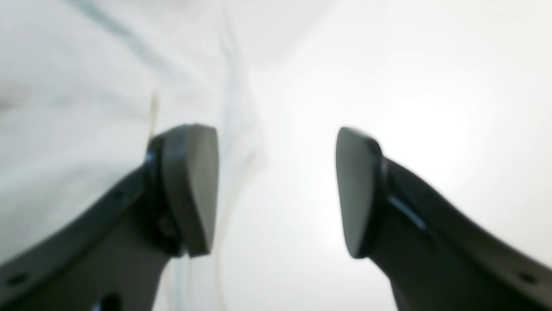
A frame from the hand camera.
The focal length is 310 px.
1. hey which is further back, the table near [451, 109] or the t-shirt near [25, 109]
the table
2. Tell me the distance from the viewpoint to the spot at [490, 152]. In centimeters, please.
about 32.1 centimeters
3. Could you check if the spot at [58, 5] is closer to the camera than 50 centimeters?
yes
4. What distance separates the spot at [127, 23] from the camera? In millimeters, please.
about 272 millimeters
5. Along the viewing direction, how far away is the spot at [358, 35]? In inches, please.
about 13.1 inches
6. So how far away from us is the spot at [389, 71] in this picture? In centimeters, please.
about 32.5 centimeters
